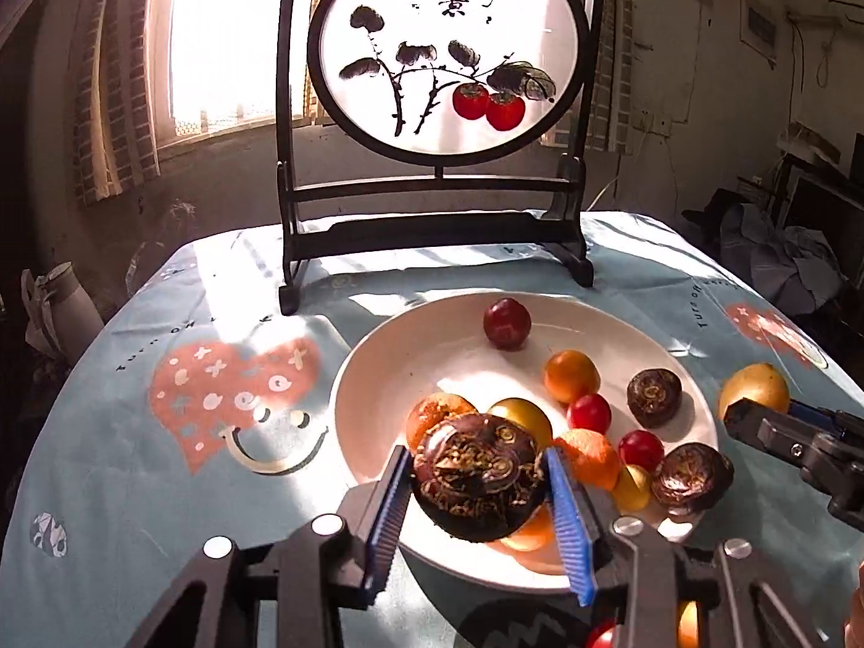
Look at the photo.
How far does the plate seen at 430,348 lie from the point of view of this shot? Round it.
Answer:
About 31 centimetres.
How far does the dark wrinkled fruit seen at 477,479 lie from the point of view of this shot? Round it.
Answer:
About 11 centimetres.
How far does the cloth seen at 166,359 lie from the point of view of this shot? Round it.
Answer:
About 26 centimetres.
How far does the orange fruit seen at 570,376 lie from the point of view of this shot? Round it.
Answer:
About 25 centimetres.
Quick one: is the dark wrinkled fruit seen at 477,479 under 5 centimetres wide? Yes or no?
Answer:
Yes.
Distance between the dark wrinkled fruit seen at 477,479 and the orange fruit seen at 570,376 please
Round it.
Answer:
About 16 centimetres.
